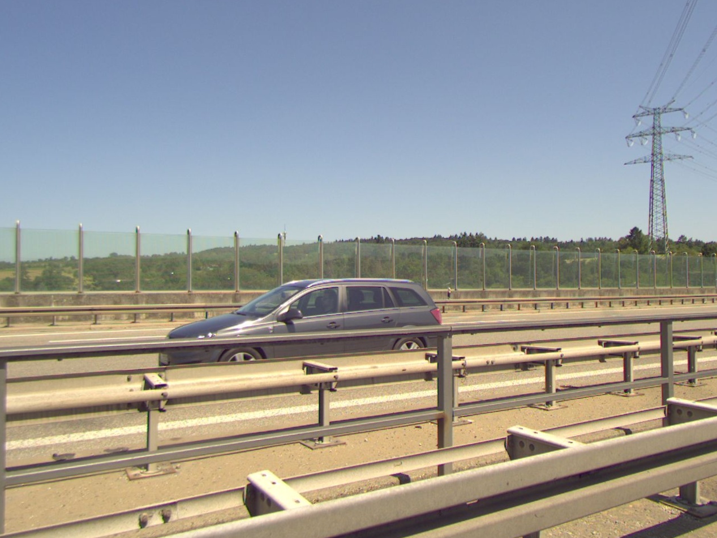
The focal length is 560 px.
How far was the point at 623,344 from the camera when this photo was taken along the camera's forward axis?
20.9 feet

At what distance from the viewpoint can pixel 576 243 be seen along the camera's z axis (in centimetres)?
3499

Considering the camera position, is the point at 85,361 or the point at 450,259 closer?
the point at 85,361

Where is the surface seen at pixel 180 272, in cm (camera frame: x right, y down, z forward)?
(-727, 12, 2285)

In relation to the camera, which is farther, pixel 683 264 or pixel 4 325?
pixel 683 264

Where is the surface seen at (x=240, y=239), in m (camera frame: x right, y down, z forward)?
(-5.08, -1.24, 24.13)

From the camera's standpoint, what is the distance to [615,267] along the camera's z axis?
122 feet

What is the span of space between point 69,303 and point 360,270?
12.6m

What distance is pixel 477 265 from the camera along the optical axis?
3140 cm

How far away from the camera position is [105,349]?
1217 cm

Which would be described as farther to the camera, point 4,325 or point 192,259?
point 192,259

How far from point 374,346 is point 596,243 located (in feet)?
104

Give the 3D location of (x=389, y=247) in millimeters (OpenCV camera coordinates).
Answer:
(1548, -1041, 28012)

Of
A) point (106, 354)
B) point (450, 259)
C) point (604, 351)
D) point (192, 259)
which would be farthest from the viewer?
point (450, 259)

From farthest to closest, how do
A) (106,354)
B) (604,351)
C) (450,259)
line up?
1. (450,259)
2. (106,354)
3. (604,351)

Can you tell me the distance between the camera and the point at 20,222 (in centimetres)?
2008

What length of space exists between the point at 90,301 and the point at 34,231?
308cm

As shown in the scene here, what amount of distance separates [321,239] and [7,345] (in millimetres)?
14708

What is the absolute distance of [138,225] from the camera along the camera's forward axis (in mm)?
22074

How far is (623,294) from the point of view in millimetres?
35268

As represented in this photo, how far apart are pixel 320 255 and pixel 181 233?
6407 millimetres

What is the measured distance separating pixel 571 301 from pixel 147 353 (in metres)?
29.0

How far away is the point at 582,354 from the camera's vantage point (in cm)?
673
